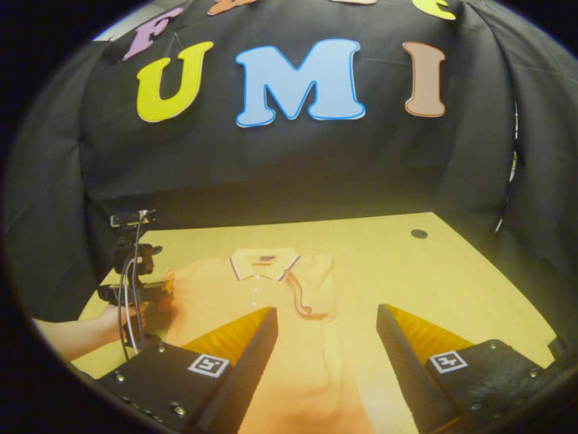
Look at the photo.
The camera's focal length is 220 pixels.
Looking at this photo, what's the depth of the spot at pixel 352,81?
Answer: Roughly 44 cm
Where along the depth axis is the spot at pixel 157,229, counting from the camera?
Answer: Roughly 73 cm
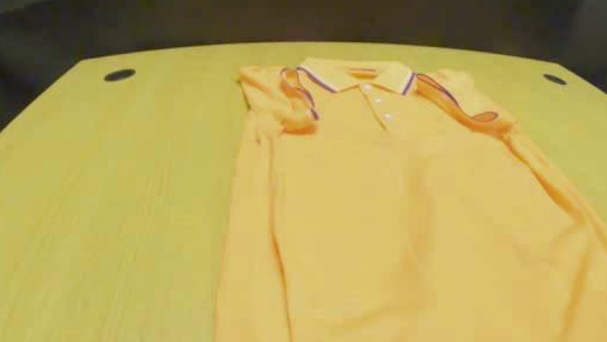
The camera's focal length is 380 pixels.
Looking at this photo, what's the depth of the spot at pixel 594,214?
Answer: Roughly 31 cm
Where along the depth axis is the spot at pixel 566,292, counting from the camera?
Answer: Roughly 23 cm
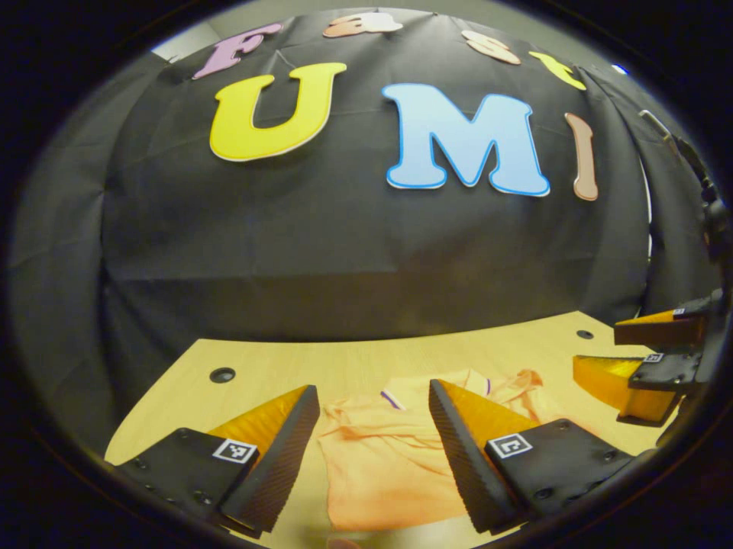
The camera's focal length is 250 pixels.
Looking at this photo, what's the depth of the spot at pixel 492,424?
Answer: Roughly 7 cm
Where along the depth axis is the spot at pixel 243,205, counting from the camera?
Answer: Roughly 45 cm
